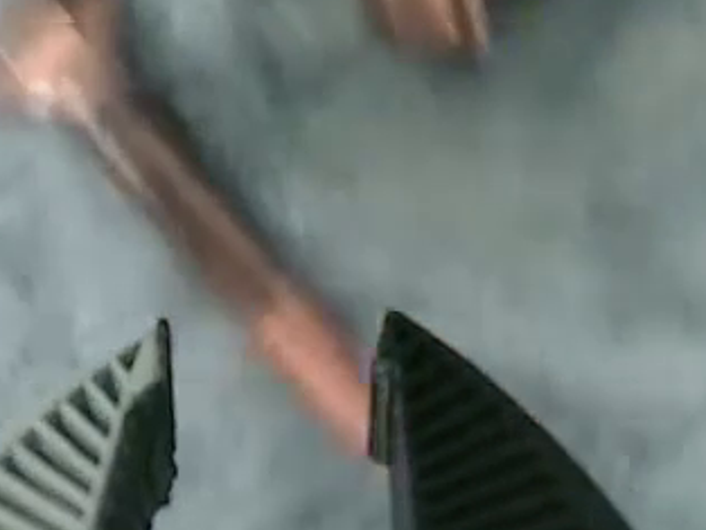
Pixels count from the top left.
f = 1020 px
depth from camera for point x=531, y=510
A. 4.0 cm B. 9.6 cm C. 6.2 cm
B
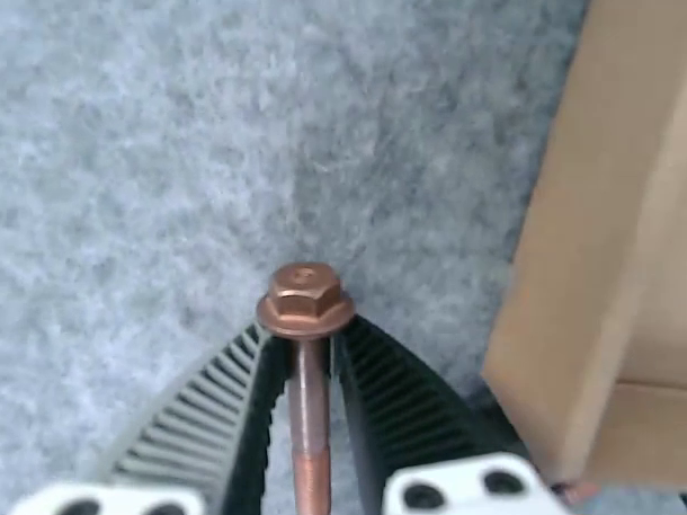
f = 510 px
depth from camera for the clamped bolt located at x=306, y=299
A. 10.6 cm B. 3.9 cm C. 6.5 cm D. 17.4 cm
A
